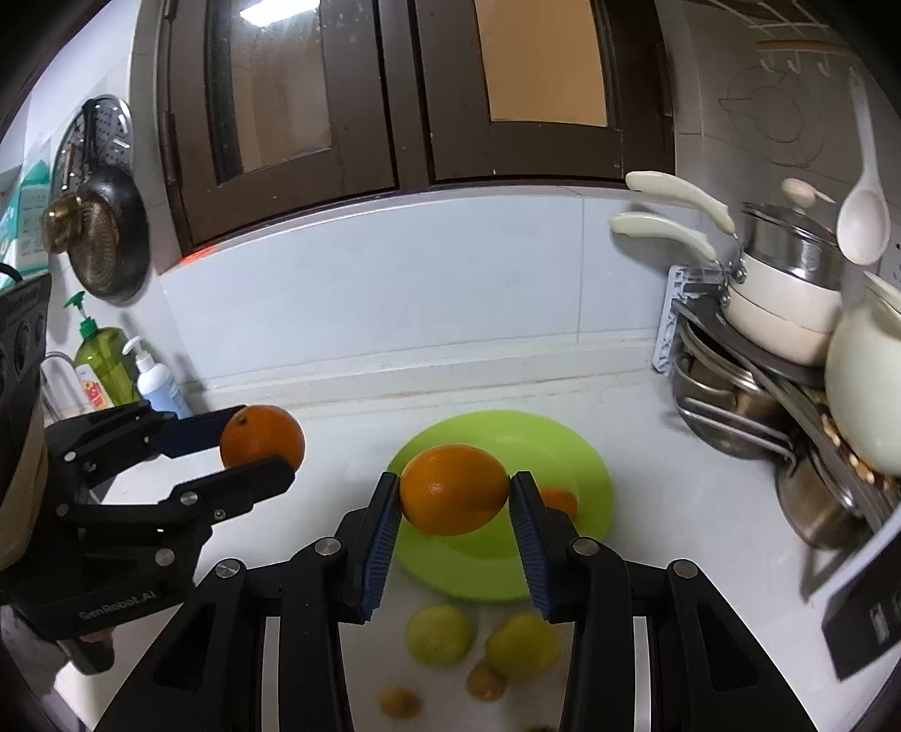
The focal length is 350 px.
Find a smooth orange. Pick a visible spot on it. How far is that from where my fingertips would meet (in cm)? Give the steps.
Where the fingertips would meet: at (458, 482), depth ≈ 12.9 cm
Smooth orange: at (453, 496), depth ≈ 10.4 cm
Forward = object depth - fingertip depth = 10.4 - 12.9 = -2.5 cm
Right of the fingertips ≈ -0.2 cm
Down from the fingertips ≈ -0.2 cm
Distance = sqrt(forward^2 + right^2 + down^2) = sqrt((-2.5)^2 + (-0.2)^2 + (-0.2)^2) = 2.5 cm
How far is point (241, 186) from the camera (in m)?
0.357
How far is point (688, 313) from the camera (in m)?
0.347
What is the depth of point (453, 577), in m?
0.246
